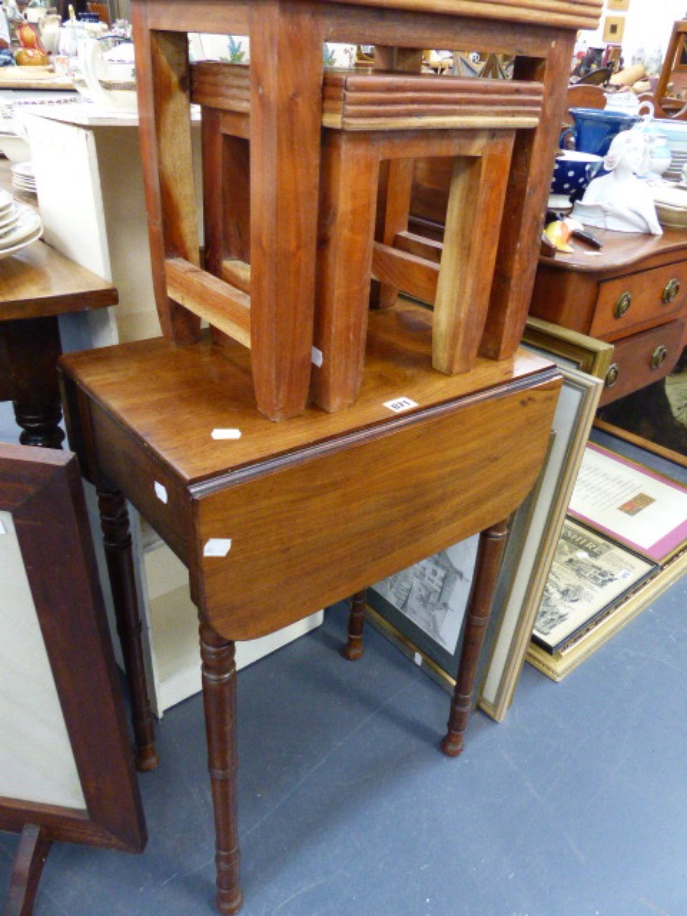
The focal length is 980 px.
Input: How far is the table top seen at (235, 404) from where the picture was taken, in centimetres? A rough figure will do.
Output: Approx. 126 cm
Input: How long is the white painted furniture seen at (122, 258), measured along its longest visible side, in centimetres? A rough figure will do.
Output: Approx. 89 cm
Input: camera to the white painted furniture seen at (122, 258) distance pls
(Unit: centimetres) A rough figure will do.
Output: Approx. 146 cm
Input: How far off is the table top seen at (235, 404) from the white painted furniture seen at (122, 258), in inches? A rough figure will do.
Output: Approx. 14 in
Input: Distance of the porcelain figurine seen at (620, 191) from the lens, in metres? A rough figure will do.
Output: Approx. 1.96 m
